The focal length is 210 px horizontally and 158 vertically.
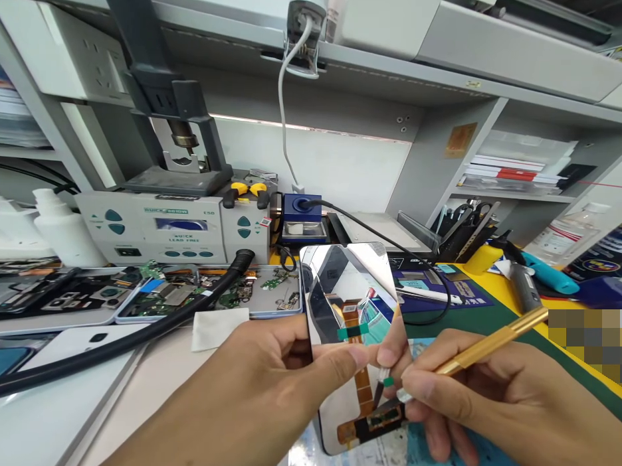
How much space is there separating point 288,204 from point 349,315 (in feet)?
0.957

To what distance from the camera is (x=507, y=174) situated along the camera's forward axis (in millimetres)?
328

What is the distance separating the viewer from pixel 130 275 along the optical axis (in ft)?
0.942

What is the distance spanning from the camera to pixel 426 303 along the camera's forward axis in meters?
0.271

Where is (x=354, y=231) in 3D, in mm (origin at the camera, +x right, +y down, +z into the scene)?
(79, -2, 370)

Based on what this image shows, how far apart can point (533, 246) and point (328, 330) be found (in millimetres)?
557

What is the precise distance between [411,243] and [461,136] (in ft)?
0.780

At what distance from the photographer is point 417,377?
0.377 ft

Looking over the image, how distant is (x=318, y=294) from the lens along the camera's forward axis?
5.83 inches

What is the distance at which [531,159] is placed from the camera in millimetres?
329

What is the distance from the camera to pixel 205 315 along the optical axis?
0.218m

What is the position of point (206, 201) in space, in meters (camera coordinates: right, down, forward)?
(-0.115, -0.046, 0.255)

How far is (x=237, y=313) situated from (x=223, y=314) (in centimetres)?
1.3

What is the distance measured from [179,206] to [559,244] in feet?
2.166

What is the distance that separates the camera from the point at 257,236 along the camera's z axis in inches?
11.10

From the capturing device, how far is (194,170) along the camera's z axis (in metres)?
0.293

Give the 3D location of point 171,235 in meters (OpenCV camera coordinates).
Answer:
(-0.163, 0.005, 0.271)

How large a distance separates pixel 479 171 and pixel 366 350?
0.387 meters
